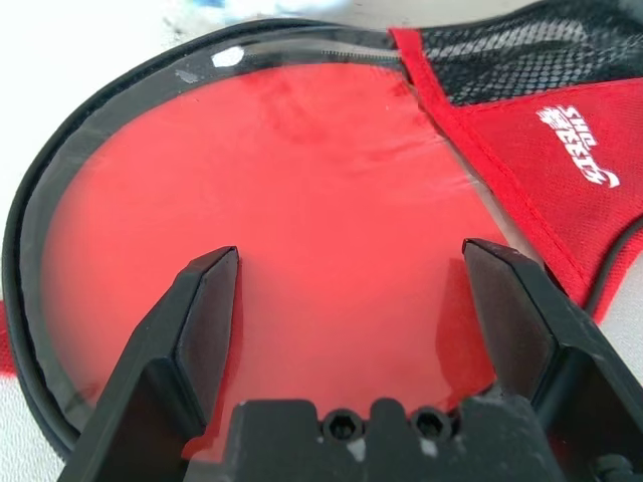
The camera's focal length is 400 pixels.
range to point (x=103, y=296) = 0.12 m
point (x=466, y=367) observed depth = 0.12 m
distance from camera to point (x=142, y=248) = 0.13 m
Distance (point (x=142, y=248), point (x=459, y=256)) = 0.11 m
